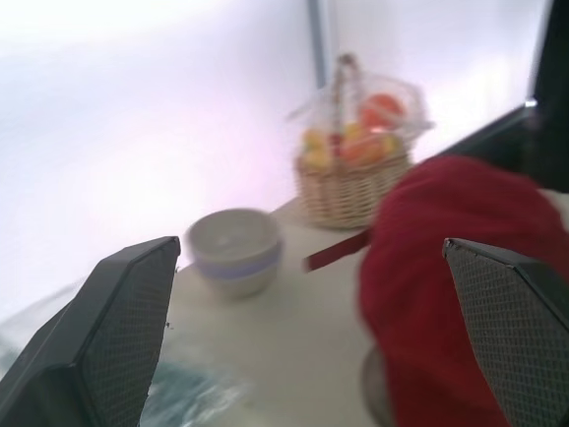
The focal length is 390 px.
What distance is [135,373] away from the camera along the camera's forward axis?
2.88 inches

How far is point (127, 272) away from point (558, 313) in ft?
0.252

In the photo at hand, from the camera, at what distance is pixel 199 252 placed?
0.523m

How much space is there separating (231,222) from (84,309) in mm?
509

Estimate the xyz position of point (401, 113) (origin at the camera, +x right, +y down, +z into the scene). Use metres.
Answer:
(0.197, -0.169, 0.663)

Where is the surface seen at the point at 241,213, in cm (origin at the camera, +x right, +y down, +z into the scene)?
(-6.4, 0.1, 58.3)

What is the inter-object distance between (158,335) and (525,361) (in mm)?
75

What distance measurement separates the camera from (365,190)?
63.9 centimetres

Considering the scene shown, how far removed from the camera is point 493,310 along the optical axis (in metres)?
0.083

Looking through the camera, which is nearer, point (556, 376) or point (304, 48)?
point (556, 376)

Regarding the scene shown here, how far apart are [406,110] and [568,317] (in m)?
0.653

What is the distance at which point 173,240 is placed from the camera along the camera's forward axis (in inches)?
4.00

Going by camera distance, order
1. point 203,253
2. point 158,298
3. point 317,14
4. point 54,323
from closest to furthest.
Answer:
point 54,323 < point 158,298 < point 203,253 < point 317,14

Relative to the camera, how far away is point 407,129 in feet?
2.150

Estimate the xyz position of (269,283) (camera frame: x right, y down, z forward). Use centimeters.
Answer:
(-2.2, 10.2, 55.9)

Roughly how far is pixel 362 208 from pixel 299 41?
0.313 m

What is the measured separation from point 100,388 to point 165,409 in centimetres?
37.1

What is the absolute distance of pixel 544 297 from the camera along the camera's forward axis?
6.9 centimetres

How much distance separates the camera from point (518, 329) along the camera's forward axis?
0.075 metres

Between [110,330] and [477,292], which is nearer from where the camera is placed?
[110,330]

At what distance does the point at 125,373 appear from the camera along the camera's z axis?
0.227 feet

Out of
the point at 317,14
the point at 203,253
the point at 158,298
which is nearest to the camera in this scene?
the point at 158,298

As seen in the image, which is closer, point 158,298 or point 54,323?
point 54,323
